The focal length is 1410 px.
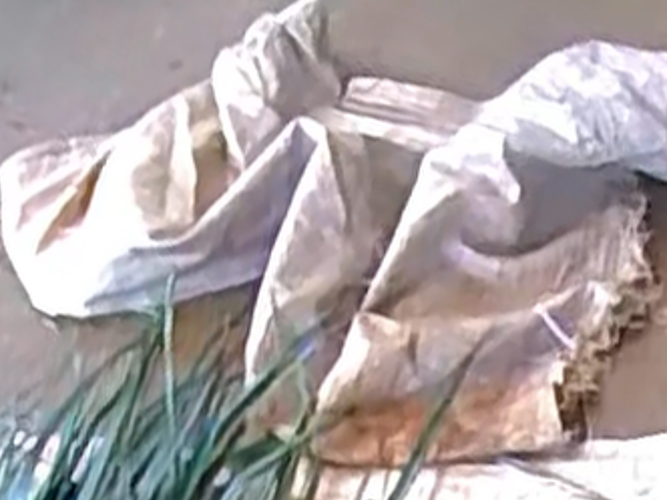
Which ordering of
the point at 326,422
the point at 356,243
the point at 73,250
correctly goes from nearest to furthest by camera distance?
the point at 326,422
the point at 356,243
the point at 73,250

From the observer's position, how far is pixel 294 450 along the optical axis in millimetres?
1051

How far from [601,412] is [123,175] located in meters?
0.50

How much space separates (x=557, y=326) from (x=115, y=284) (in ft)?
1.26

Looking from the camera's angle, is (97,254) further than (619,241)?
Yes

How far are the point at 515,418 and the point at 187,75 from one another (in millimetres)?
627

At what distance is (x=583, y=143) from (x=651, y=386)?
201 mm

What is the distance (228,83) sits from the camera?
55.59 inches

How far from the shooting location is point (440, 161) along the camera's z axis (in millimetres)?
1153

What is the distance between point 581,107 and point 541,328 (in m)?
0.18

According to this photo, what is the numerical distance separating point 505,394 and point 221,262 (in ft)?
0.87

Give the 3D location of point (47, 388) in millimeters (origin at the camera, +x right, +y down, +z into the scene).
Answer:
(-231, 112, 1194)

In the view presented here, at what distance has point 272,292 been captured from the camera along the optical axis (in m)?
1.14

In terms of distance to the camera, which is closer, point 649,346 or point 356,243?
point 649,346

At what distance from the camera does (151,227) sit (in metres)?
1.20

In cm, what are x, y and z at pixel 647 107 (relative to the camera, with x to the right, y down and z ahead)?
(24.9, -11.3, 110.0)

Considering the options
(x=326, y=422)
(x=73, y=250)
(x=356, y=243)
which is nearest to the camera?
(x=326, y=422)

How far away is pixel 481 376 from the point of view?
107.5cm

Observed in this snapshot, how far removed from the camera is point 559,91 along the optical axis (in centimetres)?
112.2

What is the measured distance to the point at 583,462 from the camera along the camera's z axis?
1.00 m

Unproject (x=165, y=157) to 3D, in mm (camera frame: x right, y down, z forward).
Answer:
(-152, -85, 1321)

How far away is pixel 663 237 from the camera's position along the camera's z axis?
1178 millimetres

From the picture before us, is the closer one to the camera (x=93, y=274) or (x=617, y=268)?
(x=617, y=268)
